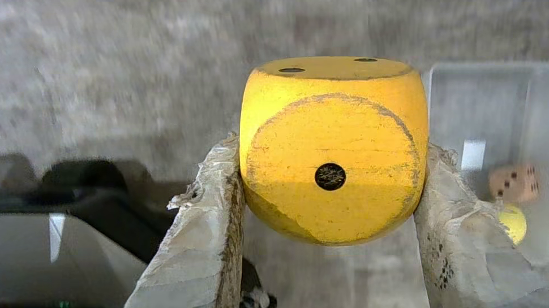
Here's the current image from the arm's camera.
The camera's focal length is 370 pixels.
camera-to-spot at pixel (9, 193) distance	14.4 in.
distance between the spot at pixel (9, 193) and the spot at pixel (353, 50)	17.3 in.
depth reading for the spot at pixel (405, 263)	22.2 in.
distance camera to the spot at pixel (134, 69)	21.9 in.
